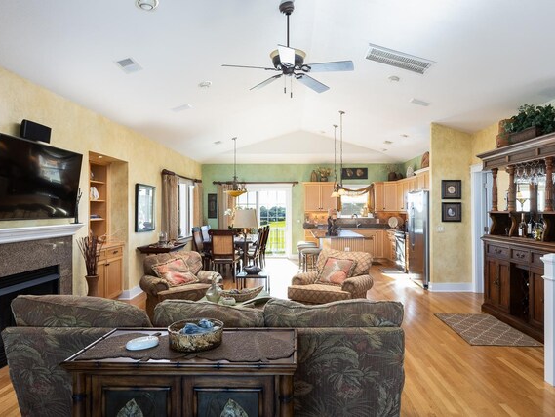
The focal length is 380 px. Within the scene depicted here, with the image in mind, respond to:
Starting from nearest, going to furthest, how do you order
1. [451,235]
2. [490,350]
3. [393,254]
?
[490,350], [451,235], [393,254]

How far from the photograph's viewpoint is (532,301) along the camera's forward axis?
4.21 metres

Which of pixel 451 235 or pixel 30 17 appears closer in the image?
pixel 30 17

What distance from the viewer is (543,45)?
343cm

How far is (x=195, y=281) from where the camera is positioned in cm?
507

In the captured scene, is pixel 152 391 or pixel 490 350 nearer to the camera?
pixel 152 391

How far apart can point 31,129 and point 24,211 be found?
0.81m

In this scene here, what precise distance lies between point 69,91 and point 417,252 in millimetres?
6227

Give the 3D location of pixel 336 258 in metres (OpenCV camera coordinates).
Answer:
(0.79, 0.67, 5.04)

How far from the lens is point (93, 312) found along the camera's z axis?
228 centimetres

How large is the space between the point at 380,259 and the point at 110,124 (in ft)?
24.4

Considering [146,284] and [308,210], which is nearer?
[146,284]

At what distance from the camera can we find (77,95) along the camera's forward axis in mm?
4526

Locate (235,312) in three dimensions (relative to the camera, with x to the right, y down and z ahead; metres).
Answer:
(-0.25, 0.62, 2.28)

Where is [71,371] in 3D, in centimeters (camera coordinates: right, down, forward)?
(-92, 73, 171)

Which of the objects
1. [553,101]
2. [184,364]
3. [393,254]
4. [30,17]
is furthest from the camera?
[393,254]

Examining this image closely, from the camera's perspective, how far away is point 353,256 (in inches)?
197

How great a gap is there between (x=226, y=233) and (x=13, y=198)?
4.06 meters

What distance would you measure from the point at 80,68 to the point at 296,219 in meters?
7.58

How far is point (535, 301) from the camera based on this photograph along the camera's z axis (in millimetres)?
4141

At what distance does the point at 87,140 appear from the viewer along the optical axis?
5.01 metres

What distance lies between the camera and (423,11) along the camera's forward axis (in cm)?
329

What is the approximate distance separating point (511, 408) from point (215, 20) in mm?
4112
